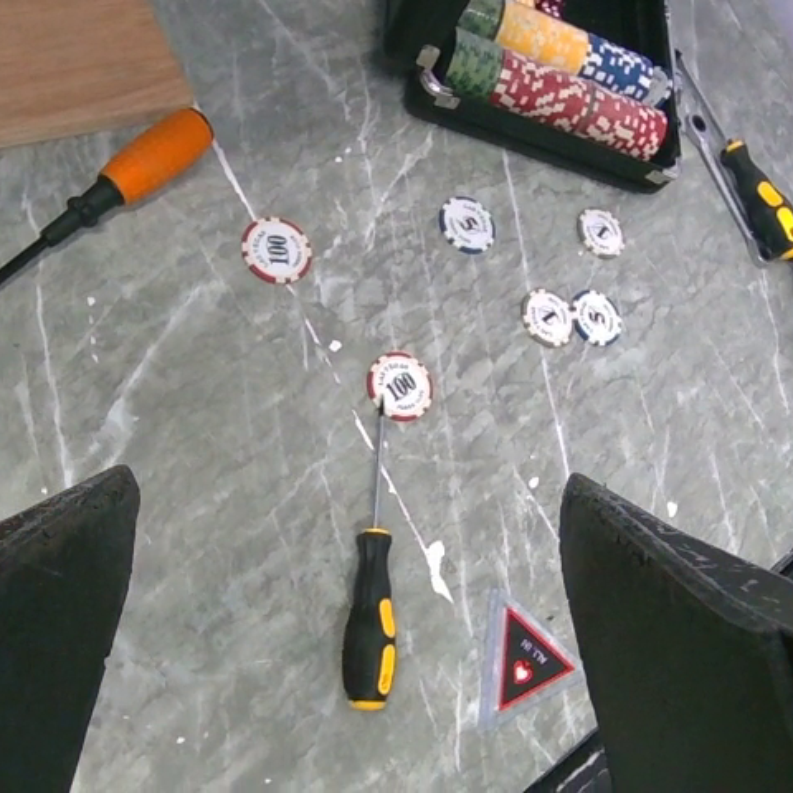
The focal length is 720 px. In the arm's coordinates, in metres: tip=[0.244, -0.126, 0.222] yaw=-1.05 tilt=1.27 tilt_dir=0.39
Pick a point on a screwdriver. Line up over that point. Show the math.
Screwdriver: pixel (170, 144)
Going straight down, the gripper lands at: (189, 584)
Gap right in the picture ≈ -0.036 m
Gap up in the picture ≈ 0.216 m
Picture right, in the arm's axes = (cos(yaw), sin(yaw)) = (cos(-1.05), sin(-1.05)) = (0.498, -0.867)
Picture up, in the arm's axes = (-sin(yaw), cos(yaw)) = (0.867, 0.498)
Move = gap right × picture right + gap up × picture up = -0.036 × (0.498, -0.867) + 0.216 × (0.867, 0.498) = (0.169, 0.139) m
Goal = tip + move = (0.244, -0.126) + (0.169, 0.139) = (0.413, 0.013) m
Distance to move = √(0.169² + 0.139²) = 0.219 m
Lined up before the move (within 0.02 m)? 0.219 ≥ 0.02, so no
